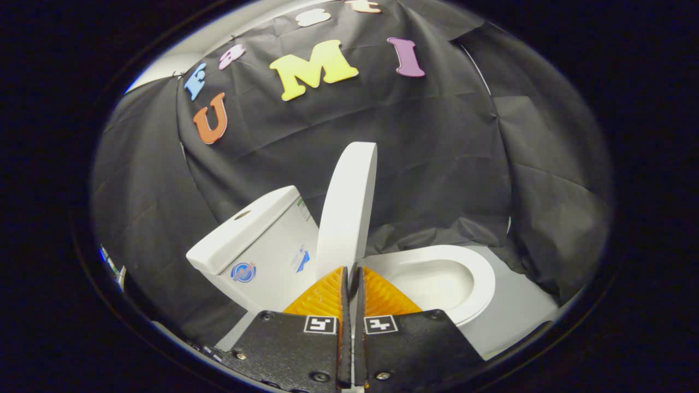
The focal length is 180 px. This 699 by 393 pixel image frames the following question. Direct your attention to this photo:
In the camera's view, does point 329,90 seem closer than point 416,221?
Yes

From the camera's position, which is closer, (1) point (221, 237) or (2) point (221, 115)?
(1) point (221, 237)

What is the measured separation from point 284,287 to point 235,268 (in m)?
0.132

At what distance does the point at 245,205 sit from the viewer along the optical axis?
1025mm

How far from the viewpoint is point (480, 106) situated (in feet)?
1.941

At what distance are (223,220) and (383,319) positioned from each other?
140.9 cm

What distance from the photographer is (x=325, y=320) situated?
6.3cm

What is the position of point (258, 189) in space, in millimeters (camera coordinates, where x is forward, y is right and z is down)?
(983, -603, -72)

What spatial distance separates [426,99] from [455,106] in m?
0.159

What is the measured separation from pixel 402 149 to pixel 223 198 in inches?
48.19

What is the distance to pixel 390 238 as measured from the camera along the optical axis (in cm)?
109.2

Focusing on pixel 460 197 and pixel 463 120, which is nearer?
pixel 463 120

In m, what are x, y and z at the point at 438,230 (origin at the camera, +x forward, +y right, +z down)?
(1.057, 0.559, 0.239)

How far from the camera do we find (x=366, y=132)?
79.6 cm

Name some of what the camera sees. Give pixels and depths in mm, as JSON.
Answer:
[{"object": "cistern", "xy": [256, 240], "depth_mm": 285}]

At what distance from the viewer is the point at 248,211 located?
0.367 m

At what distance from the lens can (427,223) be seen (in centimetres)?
102.5

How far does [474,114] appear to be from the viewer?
0.634 meters
